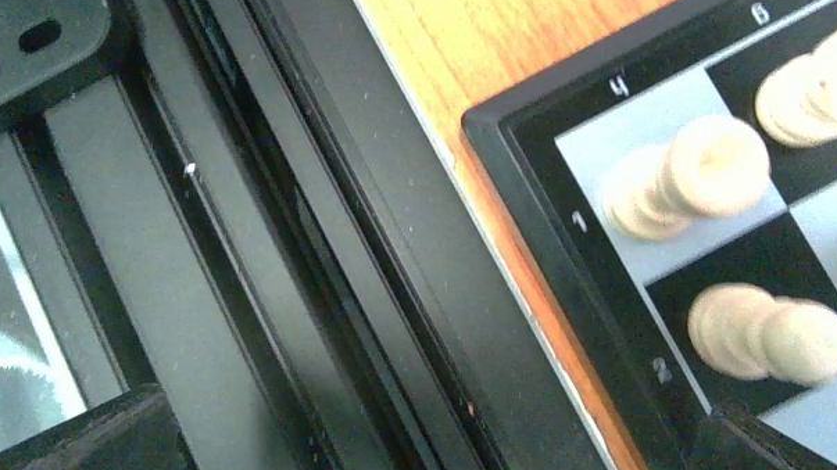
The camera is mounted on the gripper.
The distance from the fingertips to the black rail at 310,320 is forty-four millimetres.
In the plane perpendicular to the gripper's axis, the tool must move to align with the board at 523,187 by sixteen millimetres to the right and thirty-four millimetres up.
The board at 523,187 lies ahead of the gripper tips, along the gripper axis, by twenty-eight millimetres.
